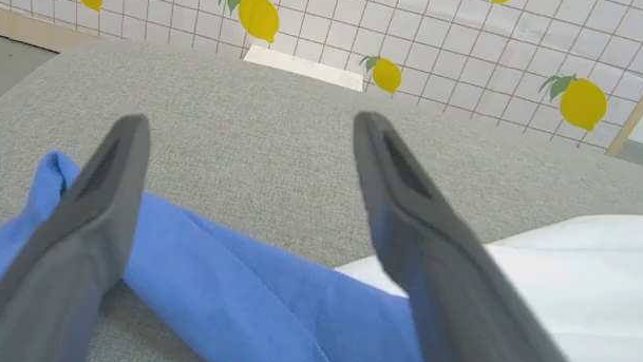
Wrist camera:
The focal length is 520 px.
how far is it point (110, 31) to point (533, 105)
(in centimeters)
80.8
how far is it point (483, 32) to point (569, 196)
(in centimeters)
58.6
how far is it point (504, 162) to point (543, 81)
(in centimeters)
61.4
Looking at this photo, would you say point (201, 95) is nearer to the camera than point (533, 105)?
yep
